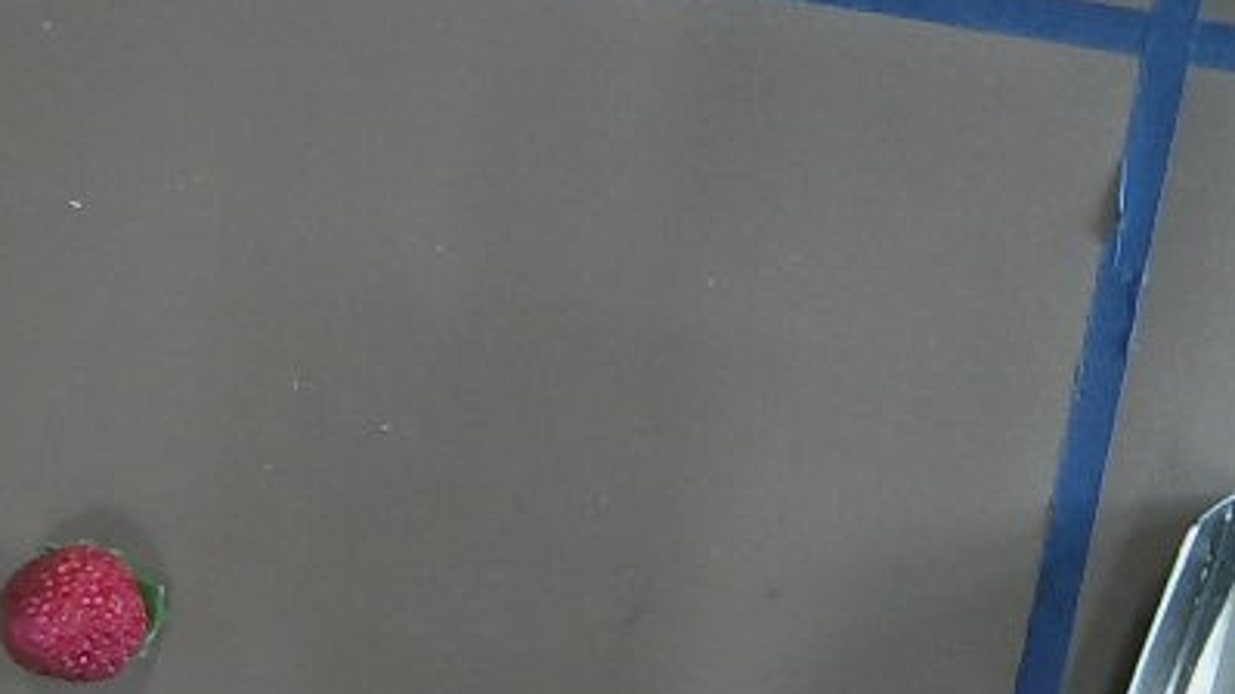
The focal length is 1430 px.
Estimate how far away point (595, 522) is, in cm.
32.9
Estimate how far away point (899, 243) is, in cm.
32.2
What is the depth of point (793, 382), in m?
0.33
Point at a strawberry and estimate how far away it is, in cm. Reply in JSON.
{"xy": [75, 611], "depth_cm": 31.5}
